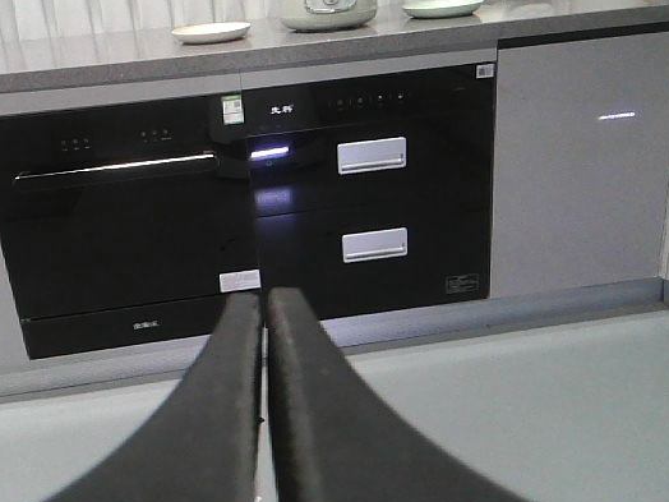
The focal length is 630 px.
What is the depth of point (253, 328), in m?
0.100
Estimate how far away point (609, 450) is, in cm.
128.3
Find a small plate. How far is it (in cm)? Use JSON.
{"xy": [212, 32], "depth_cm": 148.0}
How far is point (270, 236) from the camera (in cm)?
154.1
